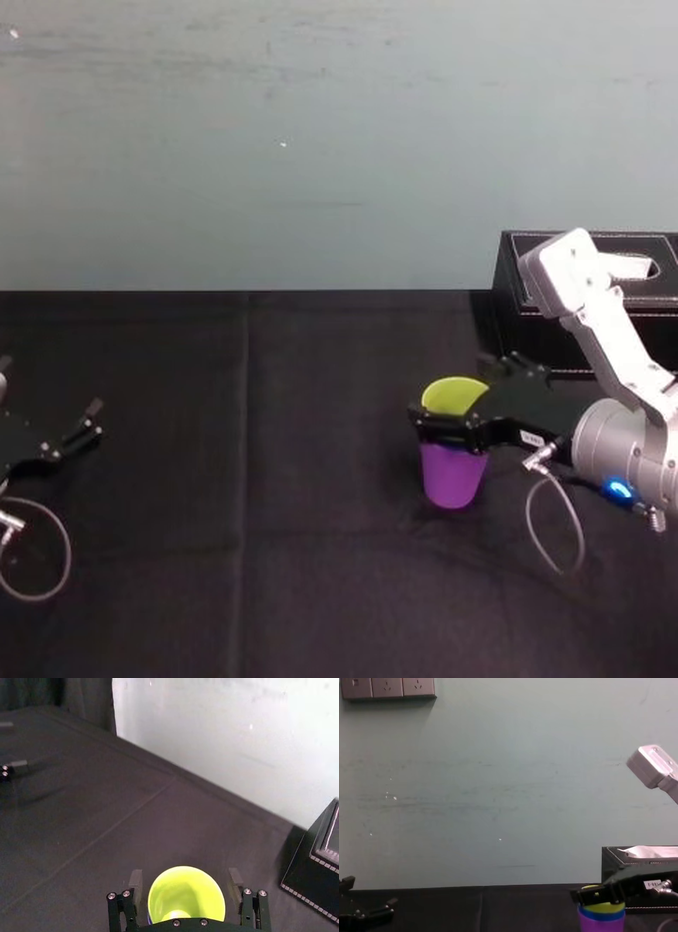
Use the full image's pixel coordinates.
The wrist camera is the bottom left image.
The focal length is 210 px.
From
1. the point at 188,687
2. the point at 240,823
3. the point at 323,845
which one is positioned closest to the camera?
the point at 323,845

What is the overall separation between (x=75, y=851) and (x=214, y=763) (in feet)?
1.908

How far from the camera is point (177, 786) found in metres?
0.448

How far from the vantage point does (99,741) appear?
560 mm

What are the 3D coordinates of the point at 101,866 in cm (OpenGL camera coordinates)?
(-10.2, -8.4, -30.2)

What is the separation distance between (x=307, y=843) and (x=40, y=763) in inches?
21.30

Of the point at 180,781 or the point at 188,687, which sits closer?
the point at 180,781

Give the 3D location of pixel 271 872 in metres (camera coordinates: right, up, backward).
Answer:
(0.154, -0.098, -0.317)

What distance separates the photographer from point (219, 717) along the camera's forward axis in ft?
2.149

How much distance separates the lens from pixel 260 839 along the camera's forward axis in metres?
0.362

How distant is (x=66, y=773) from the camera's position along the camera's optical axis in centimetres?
45.1

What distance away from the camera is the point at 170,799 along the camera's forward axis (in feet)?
1.368

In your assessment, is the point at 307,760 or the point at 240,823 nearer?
the point at 240,823

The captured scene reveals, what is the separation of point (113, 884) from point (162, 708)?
27.28 inches

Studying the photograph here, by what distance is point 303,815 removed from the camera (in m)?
0.643

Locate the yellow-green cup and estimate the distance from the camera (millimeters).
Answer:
[185,895], 227 millimeters

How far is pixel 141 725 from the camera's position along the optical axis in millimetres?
899

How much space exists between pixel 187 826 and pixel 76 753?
0.337m
